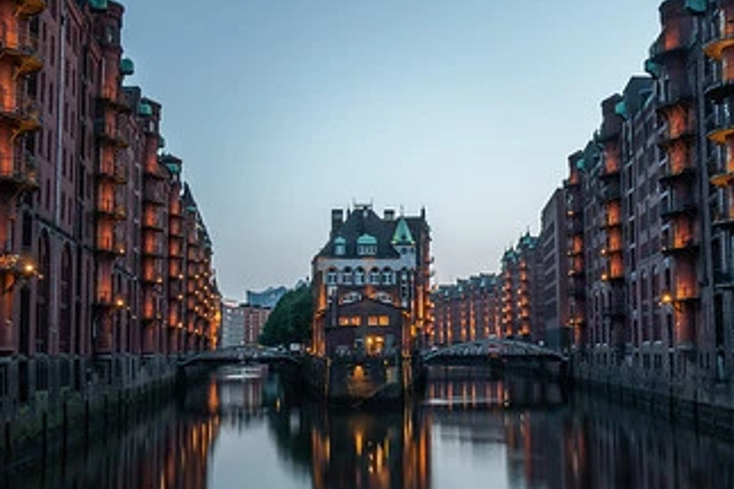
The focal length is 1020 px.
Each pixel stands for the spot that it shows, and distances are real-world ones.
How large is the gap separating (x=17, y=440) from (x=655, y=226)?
48.7 m

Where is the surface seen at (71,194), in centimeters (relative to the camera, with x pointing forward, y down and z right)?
(5852, -283, -1661)

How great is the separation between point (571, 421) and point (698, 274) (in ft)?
42.4

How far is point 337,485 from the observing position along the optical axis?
4007 centimetres

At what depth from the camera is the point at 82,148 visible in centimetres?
6243

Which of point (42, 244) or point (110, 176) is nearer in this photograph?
point (42, 244)

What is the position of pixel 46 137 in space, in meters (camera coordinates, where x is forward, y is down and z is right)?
(51.51, -5.31, -15.85)

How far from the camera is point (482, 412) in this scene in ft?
256

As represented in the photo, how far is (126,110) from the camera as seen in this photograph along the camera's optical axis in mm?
69856

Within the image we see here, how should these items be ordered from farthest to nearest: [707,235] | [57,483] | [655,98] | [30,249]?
[655,98] → [707,235] → [30,249] → [57,483]

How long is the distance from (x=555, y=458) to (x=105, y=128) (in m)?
36.8

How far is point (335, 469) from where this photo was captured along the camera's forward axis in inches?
1785

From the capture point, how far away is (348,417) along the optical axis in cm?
7695

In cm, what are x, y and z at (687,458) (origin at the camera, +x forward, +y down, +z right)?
(4325, 917, 1376)

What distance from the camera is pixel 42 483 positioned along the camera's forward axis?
124ft

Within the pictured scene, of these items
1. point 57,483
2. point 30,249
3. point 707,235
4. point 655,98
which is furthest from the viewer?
point 655,98

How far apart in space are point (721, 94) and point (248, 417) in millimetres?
43219

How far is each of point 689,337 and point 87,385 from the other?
36856 mm

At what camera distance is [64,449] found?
4797 cm

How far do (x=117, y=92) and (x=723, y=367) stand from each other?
42411 mm

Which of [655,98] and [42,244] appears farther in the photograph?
[655,98]

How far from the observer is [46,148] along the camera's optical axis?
169ft

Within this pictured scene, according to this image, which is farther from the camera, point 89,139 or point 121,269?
point 121,269
